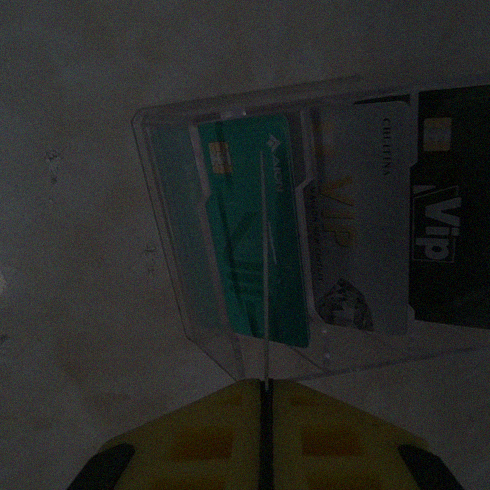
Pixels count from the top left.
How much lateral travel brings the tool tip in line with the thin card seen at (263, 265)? left 0.1 centimetres
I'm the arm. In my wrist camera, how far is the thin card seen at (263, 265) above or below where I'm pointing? up 0.4 centimetres
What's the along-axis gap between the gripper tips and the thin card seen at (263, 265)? ~5.9 centimetres
